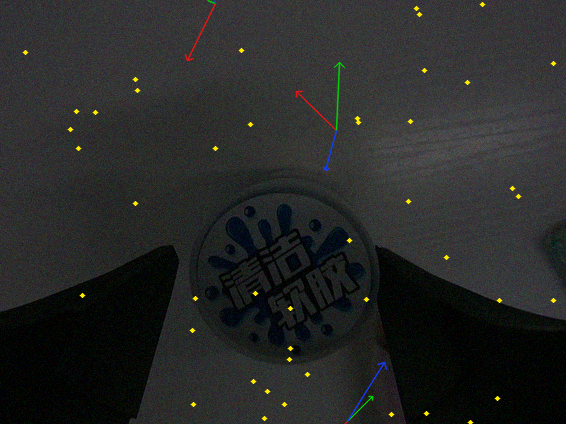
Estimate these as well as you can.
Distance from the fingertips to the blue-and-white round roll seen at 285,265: 3.3 cm.
